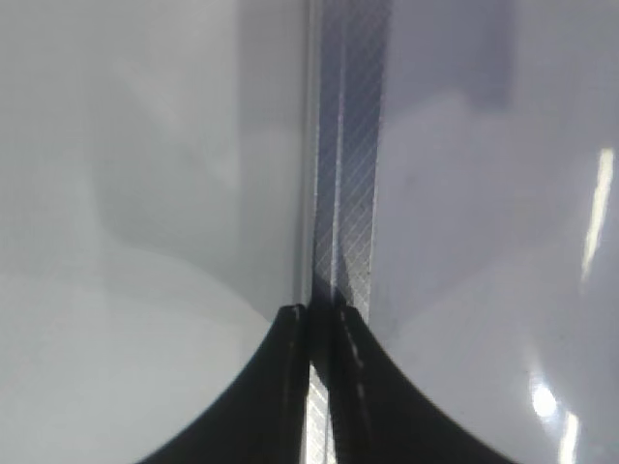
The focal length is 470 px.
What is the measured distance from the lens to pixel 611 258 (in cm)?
14.6

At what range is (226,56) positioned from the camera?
118 mm

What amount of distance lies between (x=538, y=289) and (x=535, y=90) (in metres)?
0.058

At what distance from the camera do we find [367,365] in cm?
8.8

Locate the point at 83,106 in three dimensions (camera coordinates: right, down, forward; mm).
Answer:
(-54, -26, 114)

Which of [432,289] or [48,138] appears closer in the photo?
[48,138]

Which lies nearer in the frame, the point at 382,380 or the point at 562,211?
the point at 382,380

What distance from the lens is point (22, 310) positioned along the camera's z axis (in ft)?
0.404

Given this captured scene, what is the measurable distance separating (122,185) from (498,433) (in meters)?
0.136

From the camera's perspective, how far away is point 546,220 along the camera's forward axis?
0.459 feet

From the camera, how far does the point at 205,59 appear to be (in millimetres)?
118

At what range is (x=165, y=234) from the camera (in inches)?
4.96

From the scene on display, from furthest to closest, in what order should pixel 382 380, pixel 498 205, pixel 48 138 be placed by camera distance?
pixel 498 205 > pixel 48 138 > pixel 382 380

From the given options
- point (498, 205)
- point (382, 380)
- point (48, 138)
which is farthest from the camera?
point (498, 205)

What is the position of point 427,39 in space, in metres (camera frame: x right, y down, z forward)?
(0.030, -0.045, 0.123)

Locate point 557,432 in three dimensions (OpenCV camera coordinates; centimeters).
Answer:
(8.1, 7.1, 15.7)

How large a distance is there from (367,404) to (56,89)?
9.8cm

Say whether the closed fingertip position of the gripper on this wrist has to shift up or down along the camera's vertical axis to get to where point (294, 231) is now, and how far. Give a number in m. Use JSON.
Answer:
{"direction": "up", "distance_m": 0.027}

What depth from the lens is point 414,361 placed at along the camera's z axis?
143mm

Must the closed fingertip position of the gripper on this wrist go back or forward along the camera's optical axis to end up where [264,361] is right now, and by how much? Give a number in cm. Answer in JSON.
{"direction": "back", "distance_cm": 3.1}

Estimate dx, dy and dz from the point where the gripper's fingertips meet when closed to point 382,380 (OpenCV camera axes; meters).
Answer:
(0.010, -0.003, -0.038)

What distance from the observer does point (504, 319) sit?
0.144 m

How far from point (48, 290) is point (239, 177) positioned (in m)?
0.057

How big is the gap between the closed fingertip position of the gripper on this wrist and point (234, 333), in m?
0.029

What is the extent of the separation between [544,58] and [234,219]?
0.095 metres

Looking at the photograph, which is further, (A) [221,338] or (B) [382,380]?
(A) [221,338]
